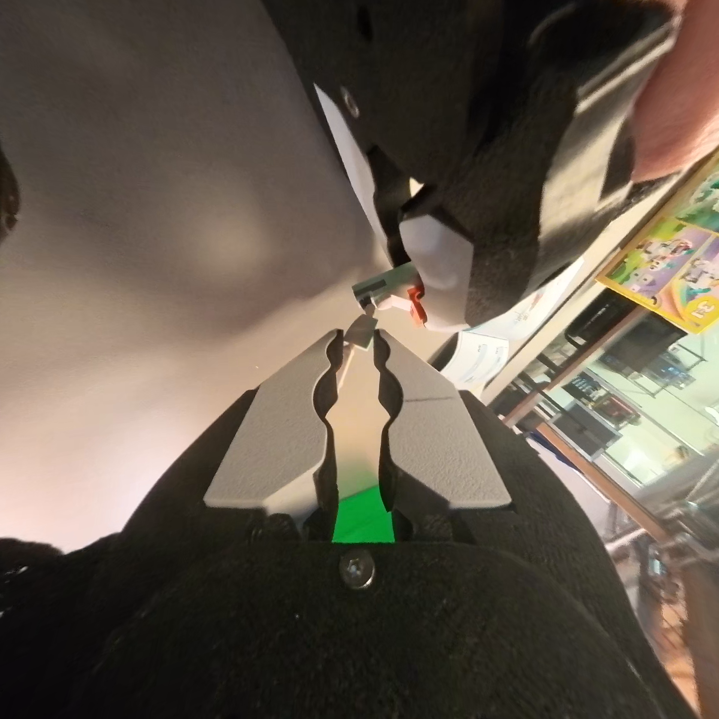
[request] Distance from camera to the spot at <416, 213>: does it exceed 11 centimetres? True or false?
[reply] false
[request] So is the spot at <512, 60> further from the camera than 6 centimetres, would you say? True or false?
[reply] false
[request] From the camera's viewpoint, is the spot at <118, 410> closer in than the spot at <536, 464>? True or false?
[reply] false
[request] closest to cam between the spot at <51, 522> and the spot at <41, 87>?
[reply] the spot at <41, 87>
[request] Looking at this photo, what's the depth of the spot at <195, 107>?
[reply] 8.5 centimetres
